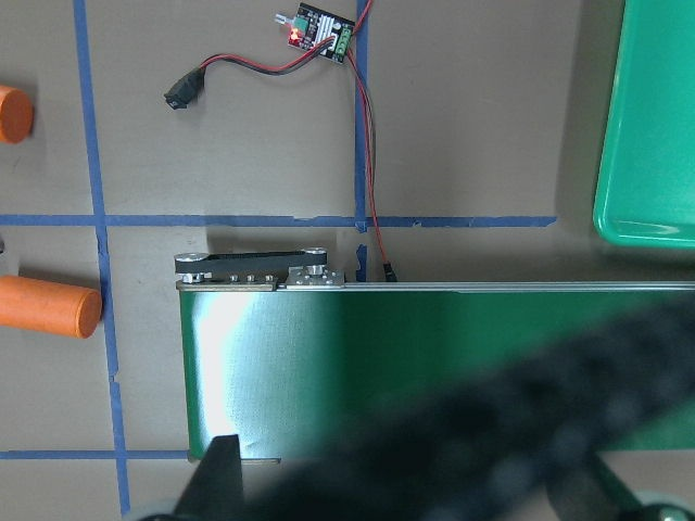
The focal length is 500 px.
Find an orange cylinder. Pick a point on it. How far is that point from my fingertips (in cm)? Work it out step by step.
Where the fingertips would meet: at (389, 443), depth ≈ 16.0 cm
Orange cylinder: at (35, 304), depth ≈ 43.5 cm
Forward = object depth - fingertip depth = 43.5 - 16.0 = 27.5 cm
Right of the fingertips ≈ -28.5 cm
Down from the fingertips ≈ -2.1 cm
Total distance = √(forward² + right² + down²) = √(27.5² + (-28.5)² + (-2.1)²) = 39.7 cm
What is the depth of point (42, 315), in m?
0.436
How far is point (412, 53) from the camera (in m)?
0.442
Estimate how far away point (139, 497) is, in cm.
52.0
